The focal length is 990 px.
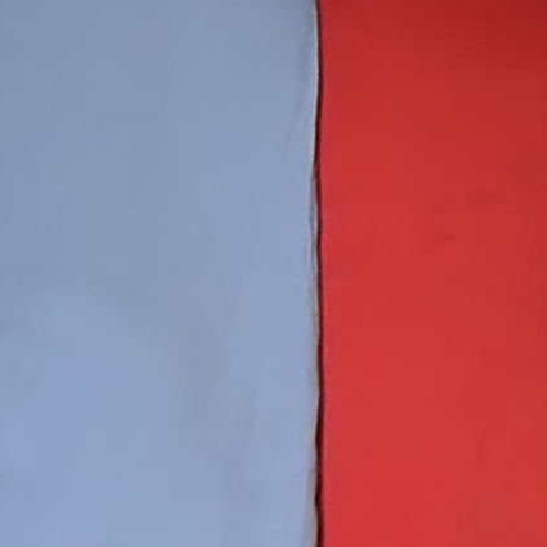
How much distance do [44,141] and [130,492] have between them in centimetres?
16.3

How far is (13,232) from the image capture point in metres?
0.435

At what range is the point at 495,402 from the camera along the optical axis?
426 millimetres

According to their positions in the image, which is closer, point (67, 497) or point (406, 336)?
point (67, 497)

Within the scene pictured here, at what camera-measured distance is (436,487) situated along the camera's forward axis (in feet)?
1.373

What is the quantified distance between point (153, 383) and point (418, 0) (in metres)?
0.225

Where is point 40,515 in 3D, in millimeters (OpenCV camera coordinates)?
(-88, 90, 385)

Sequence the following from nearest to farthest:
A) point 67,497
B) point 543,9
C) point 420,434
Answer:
point 67,497 < point 420,434 < point 543,9

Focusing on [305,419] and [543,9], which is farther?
[543,9]

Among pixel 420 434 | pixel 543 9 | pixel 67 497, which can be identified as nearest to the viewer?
pixel 67 497

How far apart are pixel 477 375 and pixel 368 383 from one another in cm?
4.6

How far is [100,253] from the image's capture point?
42.7 centimetres

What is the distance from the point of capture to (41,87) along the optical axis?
45.7cm

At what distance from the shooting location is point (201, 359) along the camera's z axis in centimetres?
41.0

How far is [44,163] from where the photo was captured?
44.5cm

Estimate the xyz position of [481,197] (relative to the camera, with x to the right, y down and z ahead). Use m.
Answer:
(0.092, -0.034, 0.443)

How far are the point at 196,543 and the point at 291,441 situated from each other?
5.3 cm

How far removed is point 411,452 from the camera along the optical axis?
423 mm

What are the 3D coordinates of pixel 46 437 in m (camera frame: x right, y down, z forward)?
(-0.089, 0.063, 0.396)

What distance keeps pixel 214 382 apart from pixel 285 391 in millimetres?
29

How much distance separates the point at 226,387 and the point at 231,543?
5.9cm

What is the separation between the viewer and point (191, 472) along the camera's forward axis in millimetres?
395
